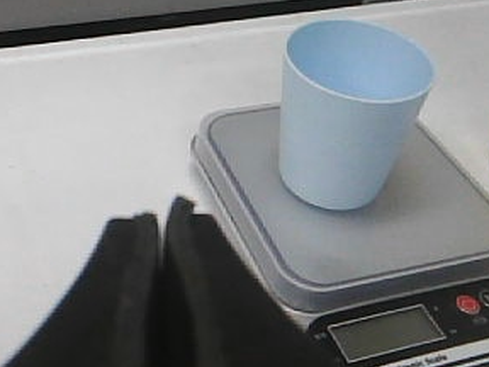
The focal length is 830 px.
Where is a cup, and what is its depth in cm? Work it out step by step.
Position in the image: (355, 77)
Edges: (298, 196), (376, 24)
Size in the image = sqrt((376 - 298)**2 + (196 - 24)**2) = 189 px
True size ~ 10.1 cm
Depth = focal length * true size / size in the image = 830 * 10.1 / 189 = 44.4 cm
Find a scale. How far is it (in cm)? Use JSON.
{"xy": [416, 289], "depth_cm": 42.7}
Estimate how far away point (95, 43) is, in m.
0.636
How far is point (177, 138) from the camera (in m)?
0.548
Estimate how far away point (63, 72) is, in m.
0.601
